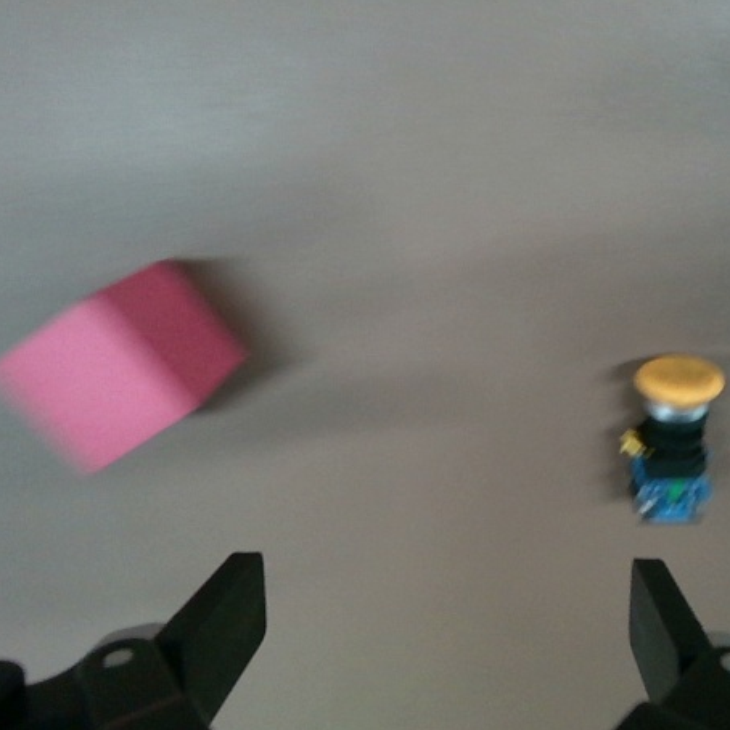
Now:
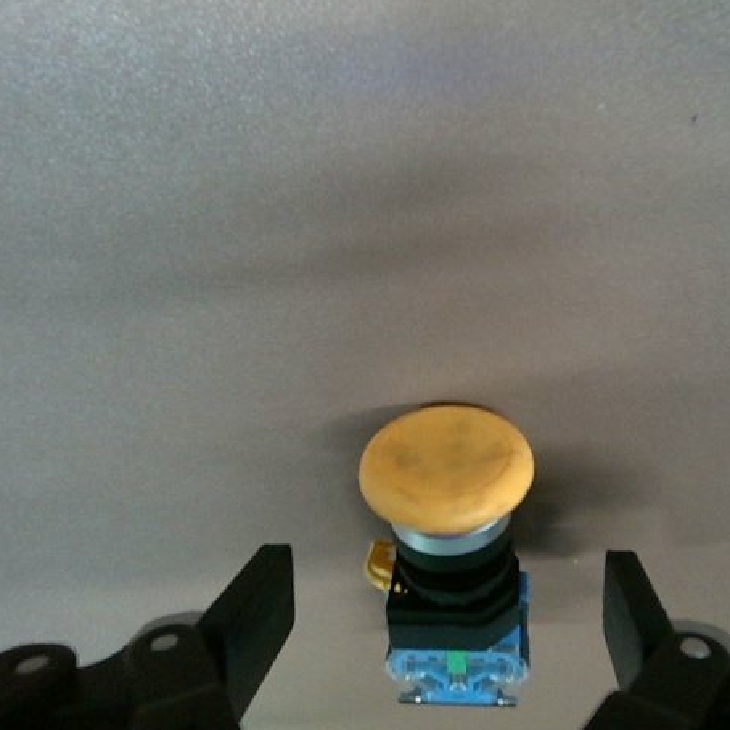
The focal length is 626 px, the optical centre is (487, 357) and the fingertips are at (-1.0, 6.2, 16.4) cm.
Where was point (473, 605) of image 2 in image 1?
[686, 455]
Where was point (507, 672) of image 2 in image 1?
[700, 498]
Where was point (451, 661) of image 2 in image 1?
[671, 492]
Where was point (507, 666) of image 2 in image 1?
[700, 493]
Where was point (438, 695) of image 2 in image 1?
[660, 518]
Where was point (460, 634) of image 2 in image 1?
[679, 472]
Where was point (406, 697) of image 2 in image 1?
[643, 517]
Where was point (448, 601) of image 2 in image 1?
[674, 452]
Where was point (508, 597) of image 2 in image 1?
[703, 453]
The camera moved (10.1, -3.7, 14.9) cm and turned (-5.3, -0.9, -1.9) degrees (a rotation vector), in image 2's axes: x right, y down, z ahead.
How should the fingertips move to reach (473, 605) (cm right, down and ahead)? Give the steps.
Same point in image 1: (686, 455)
Lens distortion: small
Corrected for the turn = (686, 455) rotated by (5.3, 0.9, 1.9) degrees = (692, 403)
Parallax in x = 692 - 473 = 219 px
Pixels from centre = 692 - 487 = 205 px
Depth = (focal length * move right - pixels from centre * move ahead) / parallax = (626 * 10.1 - 205 * 14.9) / 219 = (6322.6 - 3054.5) / 219 = 3268.1 / 219 = 14.9 cm
Right of the camera = (x - centre x) * depth / focal length = (473 - 487) * 14.9 / 626 = -0.3 cm
Down from the camera = (y - centre y) * depth / focal length = (605 - 357) * 14.9 / 626 = 5.9 cm
From the fingertips = (right, down, depth) - fingertips = (-0.3, 5.9, 14.9) - (-1.0, 6.2, 16.4) = (0.7, -0.3, -1.5) cm
Between the fingers? yes
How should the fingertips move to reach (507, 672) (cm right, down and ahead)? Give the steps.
Same point in image 1: (700, 498)
Lens distortion: small
Corrected for the turn = (700, 498) rotated by (5.3, 0.9, 1.9) degrees = (704, 446)
Parallax in y = 446 - 672 = -226 px
Pixels from centre = 446 - 357 = 89 px
Depth = (focal length * move down - pixels from centre * move ahead) / parallax = (626 * (-3.7) - 89 * 14.9) / (-226) = (-2316.2 - 1326.1) / (-226) = -3642.3 / (-226) = 16.1 cm
Right of the camera = (x - centre x) * depth / focal length = (507 - 487) * 16.1 / 626 = 0.5 cm
Down from the camera = (y - centre y) * depth / focal length = (672 - 357) * 16.1 / 626 = 8.1 cm
From the fingertips = (right, down, depth) - fingertips = (0.5, 8.1, 16.1) - (-1.0, 6.2, 16.4) = (1.5, 1.9, -0.3) cm
Between the fingers? no
